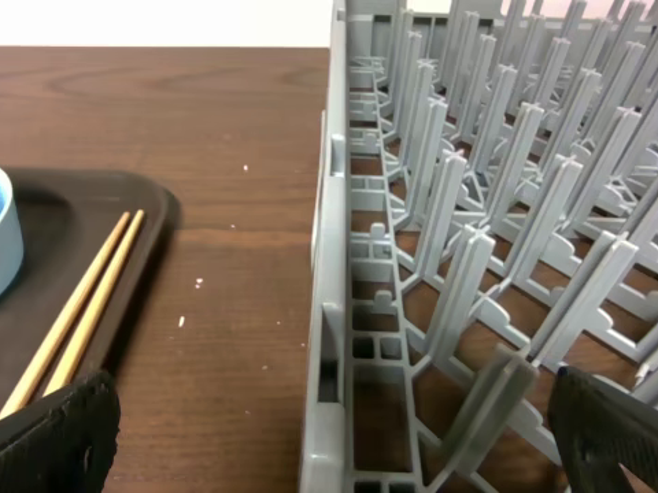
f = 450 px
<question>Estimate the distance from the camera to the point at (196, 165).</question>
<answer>0.356 m.</answer>
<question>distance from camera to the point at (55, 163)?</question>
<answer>0.350 m.</answer>
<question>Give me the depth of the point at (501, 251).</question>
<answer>0.286 m.</answer>
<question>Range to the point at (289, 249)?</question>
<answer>0.290 m.</answer>
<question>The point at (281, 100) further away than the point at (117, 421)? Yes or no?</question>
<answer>Yes.</answer>
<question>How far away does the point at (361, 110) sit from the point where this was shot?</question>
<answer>0.401 m.</answer>
